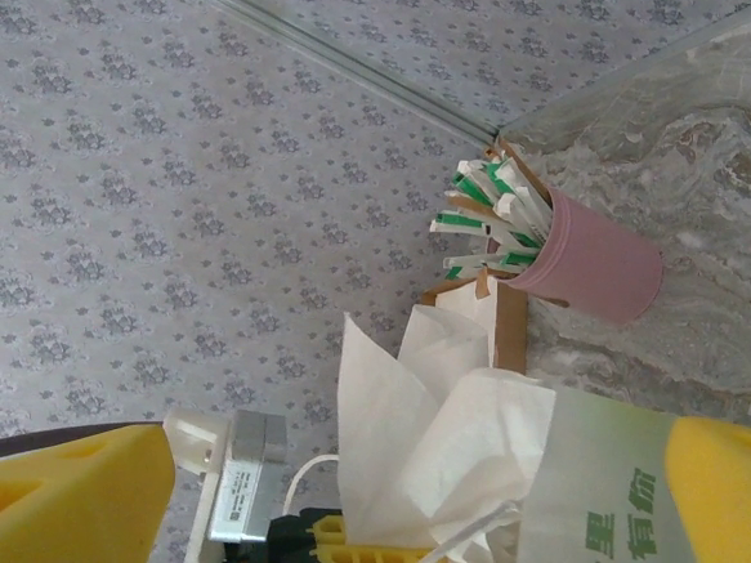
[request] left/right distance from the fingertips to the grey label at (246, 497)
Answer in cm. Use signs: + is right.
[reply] -7
